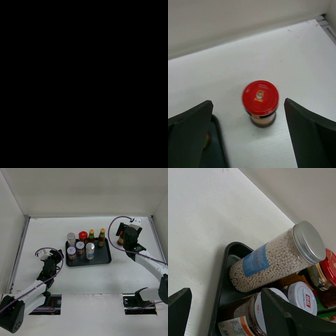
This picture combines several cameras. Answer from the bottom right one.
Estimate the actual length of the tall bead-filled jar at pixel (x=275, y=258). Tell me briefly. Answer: 6 inches.
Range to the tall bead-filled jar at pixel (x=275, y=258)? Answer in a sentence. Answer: The depth is 10 inches.
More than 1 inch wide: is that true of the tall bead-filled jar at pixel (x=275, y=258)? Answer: yep
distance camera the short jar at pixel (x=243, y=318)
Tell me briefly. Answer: Somewhere near 9 inches.
